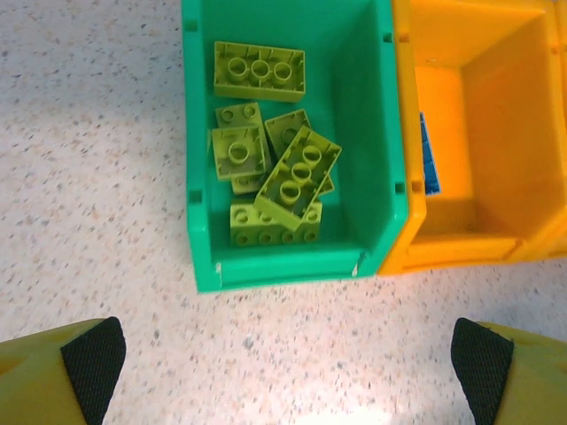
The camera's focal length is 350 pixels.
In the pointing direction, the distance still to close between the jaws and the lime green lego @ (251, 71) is 19 cm.
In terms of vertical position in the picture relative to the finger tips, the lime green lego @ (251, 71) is further up.
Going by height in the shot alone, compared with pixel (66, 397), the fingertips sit higher.
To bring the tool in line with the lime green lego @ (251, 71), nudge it left.
